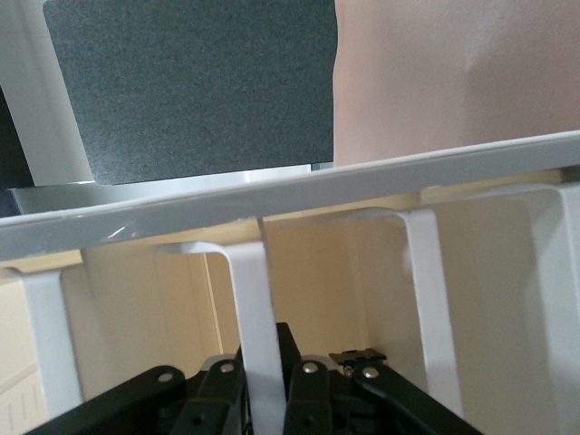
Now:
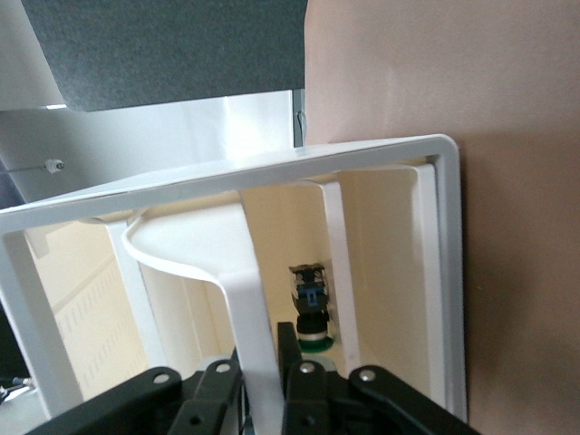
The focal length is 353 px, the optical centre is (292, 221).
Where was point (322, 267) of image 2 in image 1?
[382, 356]
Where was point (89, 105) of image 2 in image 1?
[115, 179]
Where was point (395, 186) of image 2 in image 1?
[501, 228]
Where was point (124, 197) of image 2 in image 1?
[53, 225]
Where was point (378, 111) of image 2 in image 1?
[442, 140]
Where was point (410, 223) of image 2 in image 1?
[537, 285]
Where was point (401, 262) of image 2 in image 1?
[515, 350]
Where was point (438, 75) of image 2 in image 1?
[561, 60]
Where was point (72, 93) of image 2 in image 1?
[101, 168]
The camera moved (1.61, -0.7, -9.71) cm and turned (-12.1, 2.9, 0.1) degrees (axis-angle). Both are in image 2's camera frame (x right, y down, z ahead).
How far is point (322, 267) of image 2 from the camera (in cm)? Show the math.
Same point in image 1: (382, 356)
Lens distortion: small
With the camera's turn undone = (382, 356) rotated by (12.1, -2.9, -0.1) degrees = (359, 275)
Shift in x = 359 - 322 = 37 px
Pixels from centre = 359 - 292 = 67 px
Depth = (focal length * move right - pixels from centre * move ahead) / shift = (353 * 1.61 - 67 * (-9.71)) / 37 = (568.33 - (-650.57)) / 37 = 1218.9 / 37 = 32.9 cm
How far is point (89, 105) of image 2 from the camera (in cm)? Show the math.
Same point in image 1: (115, 179)
Lens distortion: small
With the camera's turn undone = (115, 179) rotated by (12.1, -2.9, -0.1) degrees = (82, 98)
Shift in x = 82 - 89 = -7 px, too small to triangulate
Estimated depth ~ 247.3 cm
